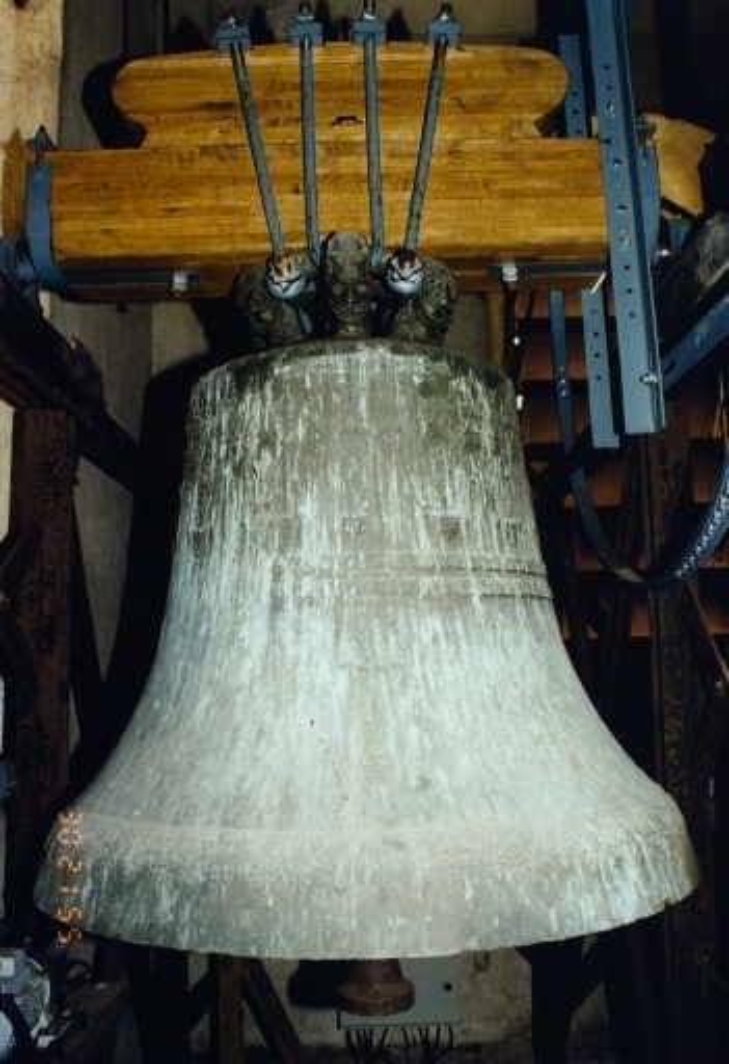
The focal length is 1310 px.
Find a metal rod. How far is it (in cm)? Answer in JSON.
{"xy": [374, 150], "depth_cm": 240.4}
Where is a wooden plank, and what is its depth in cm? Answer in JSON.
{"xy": [221, 185], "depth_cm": 255.4}
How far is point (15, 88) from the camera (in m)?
3.365
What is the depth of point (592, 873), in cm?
195.7
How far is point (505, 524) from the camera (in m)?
2.287
